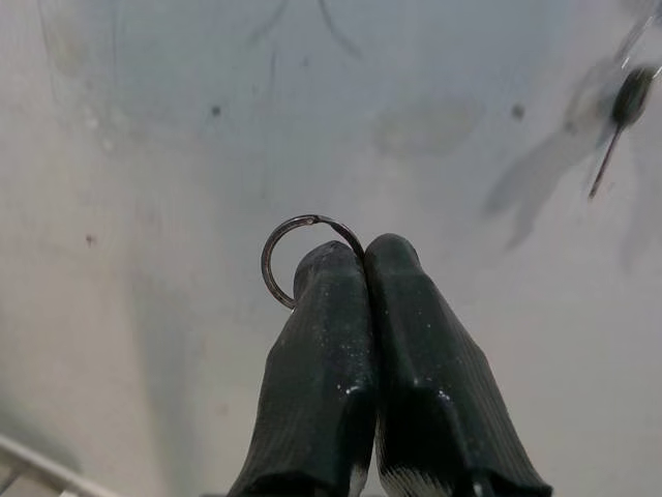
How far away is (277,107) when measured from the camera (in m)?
0.34

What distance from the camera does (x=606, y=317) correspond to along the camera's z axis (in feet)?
1.00

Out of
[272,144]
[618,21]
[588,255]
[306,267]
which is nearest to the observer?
[306,267]

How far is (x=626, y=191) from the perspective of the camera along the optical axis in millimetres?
268

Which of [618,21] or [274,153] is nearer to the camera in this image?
[618,21]

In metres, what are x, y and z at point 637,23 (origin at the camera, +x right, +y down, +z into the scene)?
(0.172, -0.123, 0.232)

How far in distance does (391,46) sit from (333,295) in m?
0.26

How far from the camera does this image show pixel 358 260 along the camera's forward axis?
90 millimetres

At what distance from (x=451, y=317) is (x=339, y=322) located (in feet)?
0.06

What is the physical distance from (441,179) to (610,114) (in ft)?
0.36

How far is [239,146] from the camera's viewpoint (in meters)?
0.36

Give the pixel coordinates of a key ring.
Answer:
(267, 260)

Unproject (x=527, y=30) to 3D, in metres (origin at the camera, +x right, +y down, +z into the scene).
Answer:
(0.121, -0.130, 0.253)

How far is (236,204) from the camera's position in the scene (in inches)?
15.36

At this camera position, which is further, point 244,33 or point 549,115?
point 244,33

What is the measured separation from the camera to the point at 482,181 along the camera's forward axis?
300 millimetres

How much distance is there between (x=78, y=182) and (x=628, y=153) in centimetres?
51.2

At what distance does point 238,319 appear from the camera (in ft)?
1.48
